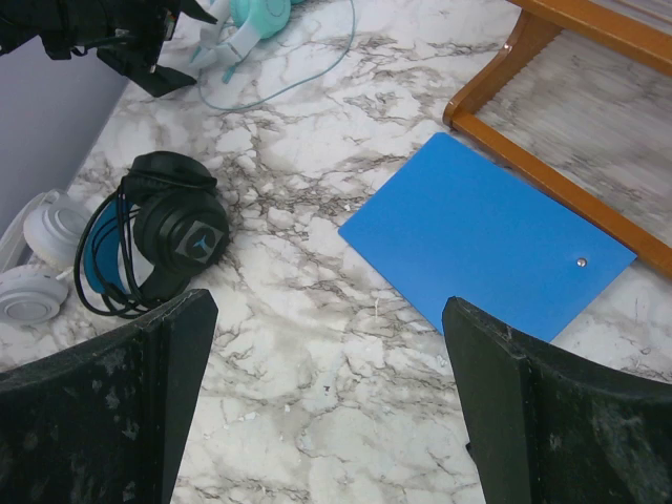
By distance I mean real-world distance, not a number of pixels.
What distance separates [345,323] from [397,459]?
0.438 feet

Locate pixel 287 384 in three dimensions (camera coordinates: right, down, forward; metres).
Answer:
(-0.053, 0.133, 0.422)

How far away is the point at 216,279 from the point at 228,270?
0.059 feet

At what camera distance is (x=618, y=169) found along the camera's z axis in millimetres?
383

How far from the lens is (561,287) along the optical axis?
35.0 centimetres

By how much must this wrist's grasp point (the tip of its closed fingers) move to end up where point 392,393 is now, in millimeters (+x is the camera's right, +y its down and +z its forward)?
(56, 110, 237)

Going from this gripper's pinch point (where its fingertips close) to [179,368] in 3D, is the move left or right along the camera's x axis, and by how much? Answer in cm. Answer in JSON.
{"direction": "left", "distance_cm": 4.1}

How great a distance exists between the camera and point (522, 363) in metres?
0.085

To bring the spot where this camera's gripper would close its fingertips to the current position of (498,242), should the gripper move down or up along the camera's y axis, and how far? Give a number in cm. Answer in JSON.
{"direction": "up", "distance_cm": 3.2}

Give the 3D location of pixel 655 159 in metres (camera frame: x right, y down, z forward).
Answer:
(0.293, -0.089, 0.376)

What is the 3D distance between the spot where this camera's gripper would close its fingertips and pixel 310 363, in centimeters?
28.8

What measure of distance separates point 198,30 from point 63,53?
0.279 metres

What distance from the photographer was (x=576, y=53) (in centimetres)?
43.4

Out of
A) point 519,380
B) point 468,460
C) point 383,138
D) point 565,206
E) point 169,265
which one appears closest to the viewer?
point 519,380

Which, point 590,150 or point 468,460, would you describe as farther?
point 590,150

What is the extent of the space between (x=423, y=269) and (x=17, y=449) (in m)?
0.371

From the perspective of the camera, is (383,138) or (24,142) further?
(24,142)

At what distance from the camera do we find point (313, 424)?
0.400 m

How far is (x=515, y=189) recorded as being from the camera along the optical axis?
39.8cm

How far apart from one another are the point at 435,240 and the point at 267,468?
27.9 cm

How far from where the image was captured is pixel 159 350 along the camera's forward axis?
0.107 meters

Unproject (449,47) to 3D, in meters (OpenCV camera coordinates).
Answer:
(0.134, -0.250, 0.493)

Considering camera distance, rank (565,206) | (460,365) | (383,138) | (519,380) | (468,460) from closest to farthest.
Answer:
(519,380), (460,365), (468,460), (565,206), (383,138)

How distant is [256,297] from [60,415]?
40.0cm

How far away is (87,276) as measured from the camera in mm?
492

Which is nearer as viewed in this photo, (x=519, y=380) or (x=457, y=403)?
(x=519, y=380)

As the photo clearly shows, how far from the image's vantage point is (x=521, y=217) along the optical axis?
386 millimetres
